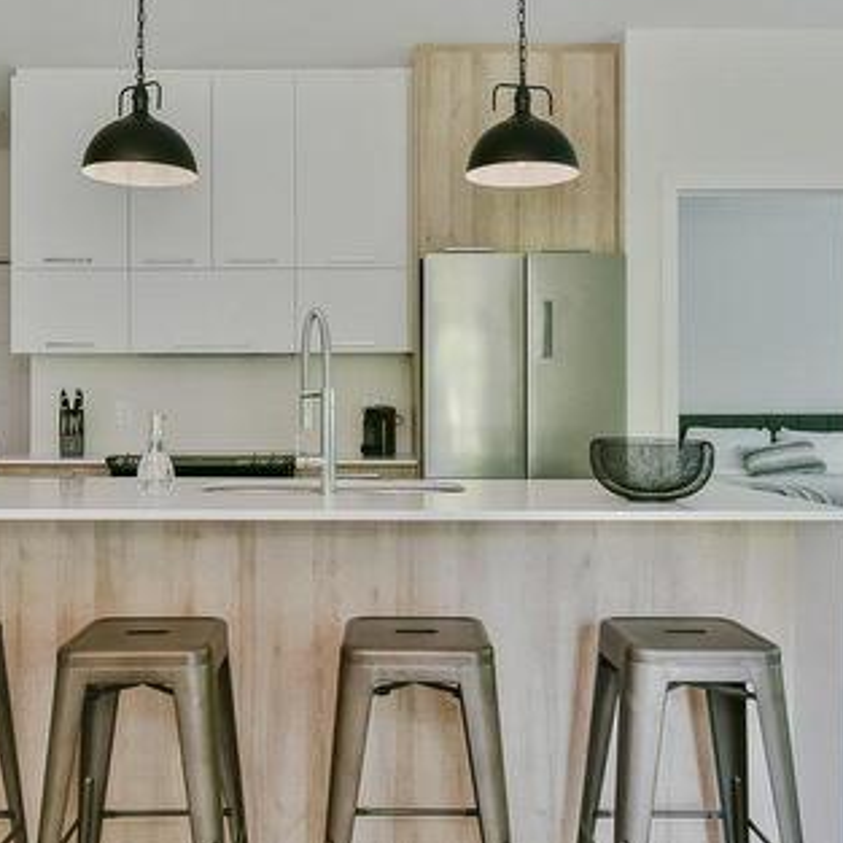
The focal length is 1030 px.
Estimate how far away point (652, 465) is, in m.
2.084
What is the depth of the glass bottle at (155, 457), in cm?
249.2
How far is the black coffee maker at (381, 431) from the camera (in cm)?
457.4
